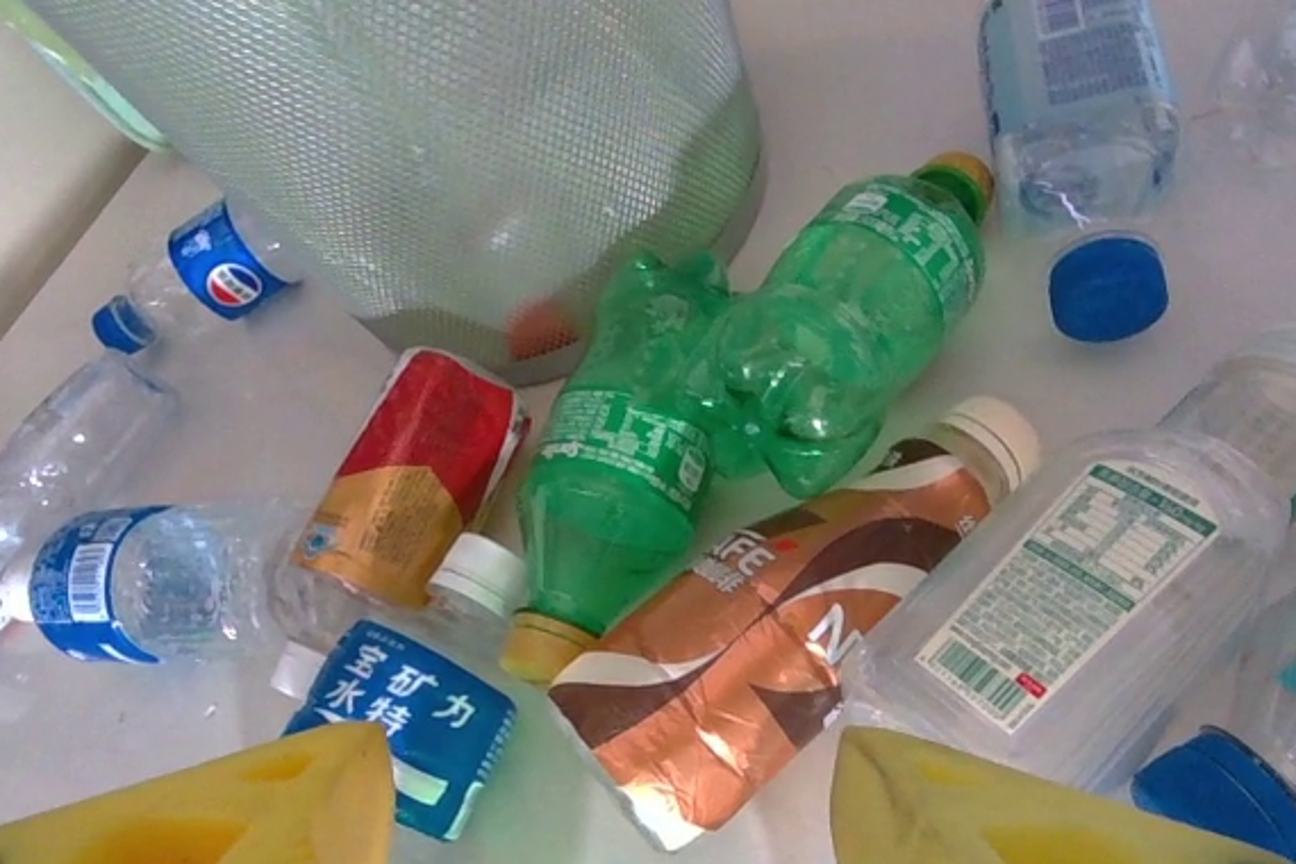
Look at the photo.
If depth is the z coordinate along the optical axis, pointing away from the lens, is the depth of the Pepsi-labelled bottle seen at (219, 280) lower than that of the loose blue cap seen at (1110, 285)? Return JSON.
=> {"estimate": "no"}
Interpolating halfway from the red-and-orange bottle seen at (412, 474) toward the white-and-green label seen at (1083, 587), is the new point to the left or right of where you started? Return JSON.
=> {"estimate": "right"}
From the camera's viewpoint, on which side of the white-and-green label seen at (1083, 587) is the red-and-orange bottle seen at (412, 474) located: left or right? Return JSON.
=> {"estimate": "left"}
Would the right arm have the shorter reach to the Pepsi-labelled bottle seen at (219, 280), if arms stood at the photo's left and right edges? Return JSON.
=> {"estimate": "no"}
